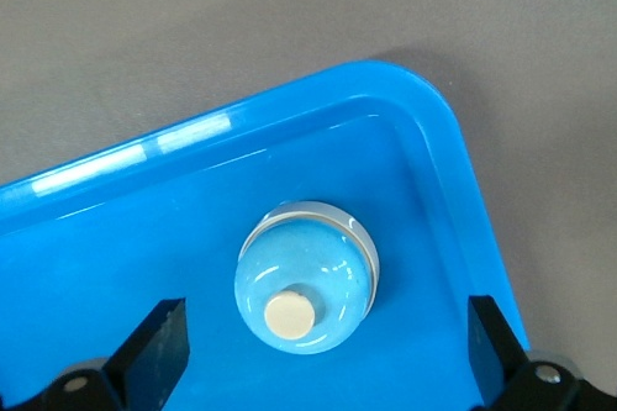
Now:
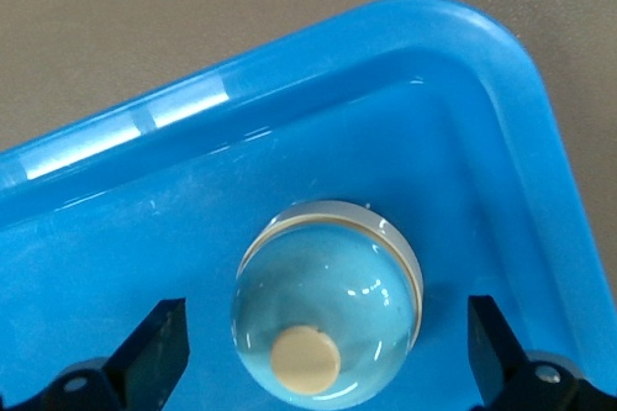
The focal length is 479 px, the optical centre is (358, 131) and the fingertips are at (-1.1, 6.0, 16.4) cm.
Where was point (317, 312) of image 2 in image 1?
[299, 283]
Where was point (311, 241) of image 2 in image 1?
[295, 232]
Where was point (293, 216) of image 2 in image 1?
[282, 213]
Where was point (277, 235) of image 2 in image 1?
[270, 226]
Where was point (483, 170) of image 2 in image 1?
[421, 180]
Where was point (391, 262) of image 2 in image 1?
[354, 248]
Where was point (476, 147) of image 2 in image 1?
[417, 164]
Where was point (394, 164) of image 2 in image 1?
[357, 174]
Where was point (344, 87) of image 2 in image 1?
[321, 119]
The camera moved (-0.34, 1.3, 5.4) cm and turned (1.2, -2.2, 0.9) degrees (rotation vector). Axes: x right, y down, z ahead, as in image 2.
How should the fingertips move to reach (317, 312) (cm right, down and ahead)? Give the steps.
In image 1: (299, 283)
Lens distortion: small
Corrected for the turn = (299, 283) rotated by (-1.2, 2.2, -0.9) degrees = (320, 294)
Disparity in y = 294 - 312 = -18 px
Pixels from centre = 294 - 131 = 163 px
Depth = (focal length · move down - pixels from centre · move ahead) / disparity = (479 · 1.3 - 163 · 5.4) / (-18) = (622.7 - 880.2) / (-18) = -257.5 / (-18) = 14.3 cm
Right of the camera = (x - centre x) · depth / focal length = (317 - 358) · 14.3 / 479 = -1.2 cm
Down from the camera = (y - centre y) · depth / focal length = (312 - 131) · 14.3 / 479 = 5.4 cm
From the fingertips = (right, down, depth) - fingertips = (-1.2, 5.4, 14.3) - (-1.1, 6.0, 16.4) = (-0.1, -0.6, -2.1) cm
Between the fingers? yes
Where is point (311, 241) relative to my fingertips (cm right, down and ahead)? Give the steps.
In image 1: (295, 232)
Lens distortion: small
Corrected for the turn = (295, 232) rotated by (-1.2, 2.2, -0.9) degrees = (315, 243)
Disparity in x = 315 - 311 = 4 px, too small to triangulate
Depth ≈ 14.4 cm
Right of the camera = (x - centre x) · depth / focal length = (311 - 358) · 14.4 / 479 = -1.4 cm
Down from the camera = (y - centre y) · depth / focal length = (241 - 131) · 14.4 / 479 = 3.3 cm
From the fingertips = (right, down, depth) - fingertips = (-1.4, 3.3, 14.4) - (-1.1, 6.0, 16.4) = (-0.3, -2.7, -2.0) cm
Between the fingers? no
